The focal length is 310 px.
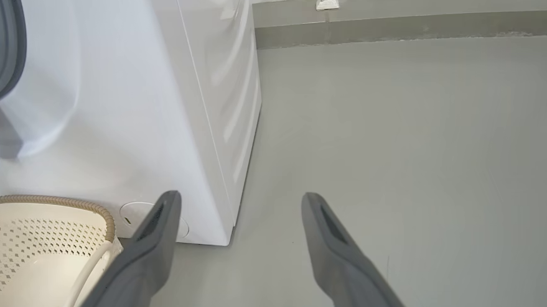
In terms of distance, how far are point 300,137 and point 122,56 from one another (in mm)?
439

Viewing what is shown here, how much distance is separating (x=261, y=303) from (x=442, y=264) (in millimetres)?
247

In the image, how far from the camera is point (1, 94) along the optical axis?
0.991 feet

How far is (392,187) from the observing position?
532 millimetres

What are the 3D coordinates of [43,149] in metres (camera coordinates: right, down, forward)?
(-0.281, -0.005, 0.334)

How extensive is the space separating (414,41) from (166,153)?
0.800m

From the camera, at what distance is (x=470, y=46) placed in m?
0.827

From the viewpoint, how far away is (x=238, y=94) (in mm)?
480

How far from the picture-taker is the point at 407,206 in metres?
0.503

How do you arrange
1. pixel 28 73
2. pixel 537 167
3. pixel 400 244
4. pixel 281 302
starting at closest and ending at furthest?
pixel 28 73 → pixel 281 302 → pixel 400 244 → pixel 537 167

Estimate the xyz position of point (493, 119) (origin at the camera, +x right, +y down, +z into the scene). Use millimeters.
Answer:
(416, -65, 629)

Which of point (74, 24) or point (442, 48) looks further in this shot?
point (442, 48)

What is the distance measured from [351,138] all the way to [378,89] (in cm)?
18.4

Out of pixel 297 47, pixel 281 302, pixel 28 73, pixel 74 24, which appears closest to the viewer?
pixel 74 24

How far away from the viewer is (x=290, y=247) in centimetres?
46.6

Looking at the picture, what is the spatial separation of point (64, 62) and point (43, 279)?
1.279ft

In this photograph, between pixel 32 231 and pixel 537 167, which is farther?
pixel 537 167

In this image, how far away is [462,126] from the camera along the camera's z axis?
0.624 metres

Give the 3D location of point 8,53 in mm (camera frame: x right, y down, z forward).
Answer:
(-263, -100, 264)

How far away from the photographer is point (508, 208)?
0.487 meters

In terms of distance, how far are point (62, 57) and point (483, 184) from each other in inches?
23.83

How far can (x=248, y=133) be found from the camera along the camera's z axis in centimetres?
57.3

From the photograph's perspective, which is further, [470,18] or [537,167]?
[470,18]
